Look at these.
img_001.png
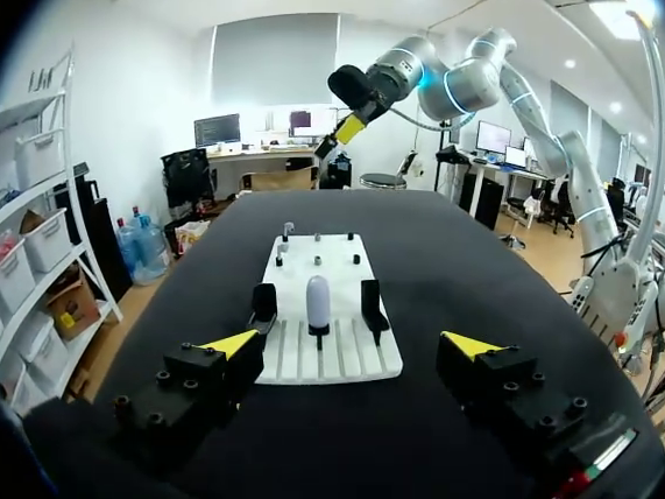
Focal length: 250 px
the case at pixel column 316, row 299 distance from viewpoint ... 23 cm
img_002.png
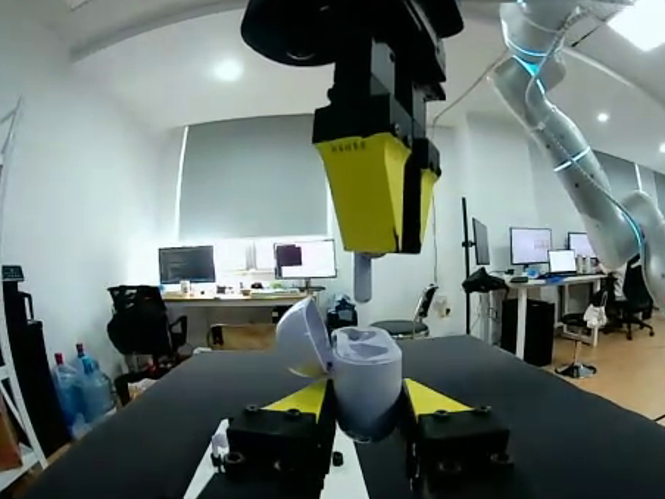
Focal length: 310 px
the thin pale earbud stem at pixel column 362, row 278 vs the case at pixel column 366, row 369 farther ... the thin pale earbud stem
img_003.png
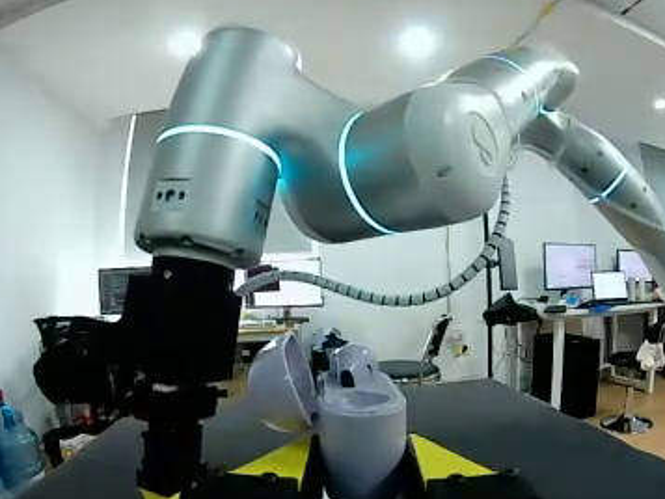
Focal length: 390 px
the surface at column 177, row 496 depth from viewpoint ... 21 cm
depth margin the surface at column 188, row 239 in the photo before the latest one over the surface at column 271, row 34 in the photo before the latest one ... 273 cm
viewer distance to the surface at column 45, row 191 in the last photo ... 214 cm
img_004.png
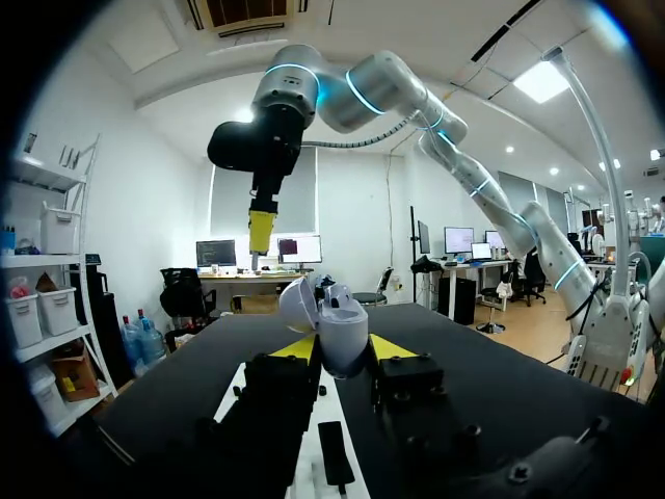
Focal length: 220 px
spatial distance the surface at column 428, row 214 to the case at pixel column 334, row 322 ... 317 cm
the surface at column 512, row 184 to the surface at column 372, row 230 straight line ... 313 cm
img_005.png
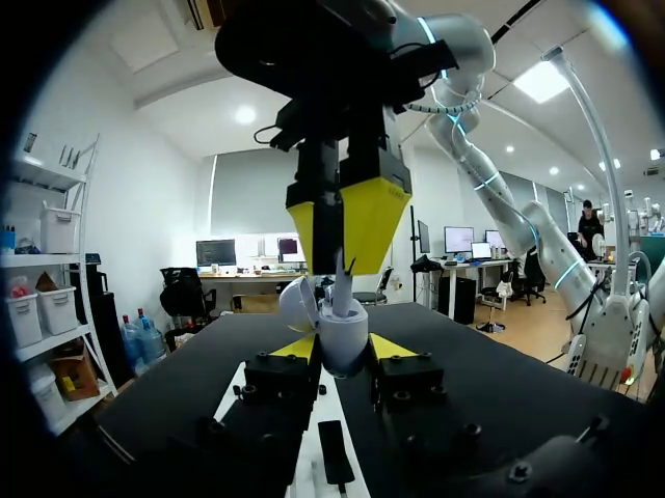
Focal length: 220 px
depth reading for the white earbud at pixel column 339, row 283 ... 10 cm
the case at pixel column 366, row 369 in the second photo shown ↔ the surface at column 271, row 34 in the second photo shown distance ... 16 cm
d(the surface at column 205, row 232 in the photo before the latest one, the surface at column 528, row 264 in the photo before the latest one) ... 462 cm
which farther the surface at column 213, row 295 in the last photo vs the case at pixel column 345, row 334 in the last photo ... the surface at column 213, row 295 in the last photo
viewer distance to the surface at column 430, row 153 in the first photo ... 273 cm
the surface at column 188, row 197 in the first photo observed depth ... 177 cm
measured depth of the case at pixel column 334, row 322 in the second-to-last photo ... 10 cm
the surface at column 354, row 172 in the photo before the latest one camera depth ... 296 cm
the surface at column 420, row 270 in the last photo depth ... 222 cm
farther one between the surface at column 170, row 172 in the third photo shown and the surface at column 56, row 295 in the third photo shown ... the surface at column 56, row 295 in the third photo shown
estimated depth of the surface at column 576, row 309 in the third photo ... 212 cm
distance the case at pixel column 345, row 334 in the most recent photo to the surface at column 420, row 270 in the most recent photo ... 228 cm
